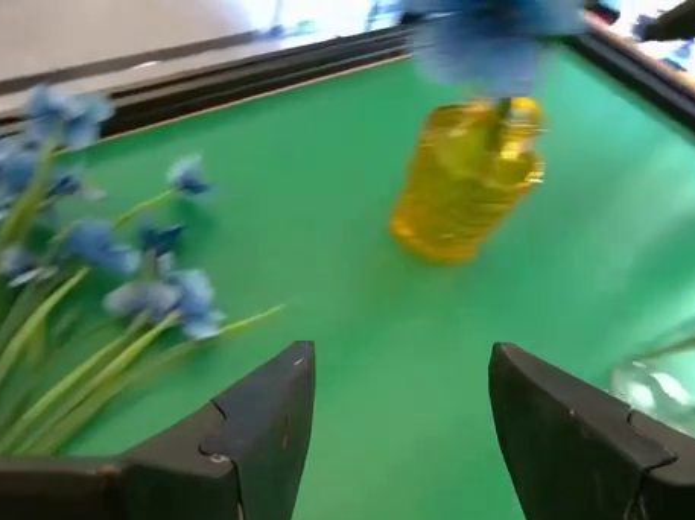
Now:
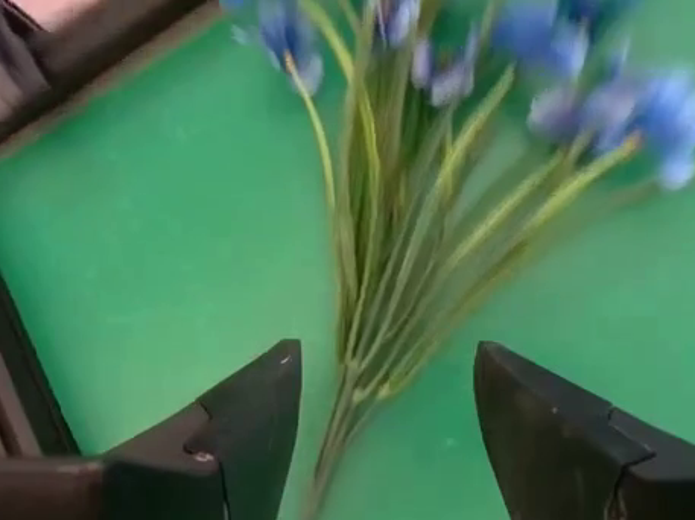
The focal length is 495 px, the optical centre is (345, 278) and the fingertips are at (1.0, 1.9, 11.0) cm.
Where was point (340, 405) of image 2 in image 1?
out of view
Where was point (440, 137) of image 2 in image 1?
[20, 312]
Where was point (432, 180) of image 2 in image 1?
[8, 343]
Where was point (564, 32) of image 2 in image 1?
[122, 244]
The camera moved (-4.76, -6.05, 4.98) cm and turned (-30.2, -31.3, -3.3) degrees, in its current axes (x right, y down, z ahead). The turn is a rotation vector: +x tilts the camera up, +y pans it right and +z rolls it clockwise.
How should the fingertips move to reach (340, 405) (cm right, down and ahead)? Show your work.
In image 1: out of view, so can't triangulate
Estimated depth ≈ 17.8 cm
Right of the camera = (x - centre x) · depth / focal length = (340 - 345) · 17.8 / 495 = -0.2 cm
Down from the camera = (y - centre y) · depth / focal length = (405 - 278) · 17.8 / 495 = 4.6 cm
From the fingertips = (right, down, depth) - fingertips = (-0.2, 4.6, 17.8) - (1.0, 1.9, 11.0) = (-1.2, 2.7, 6.8) cm
Is that point where the fingertips would close? no
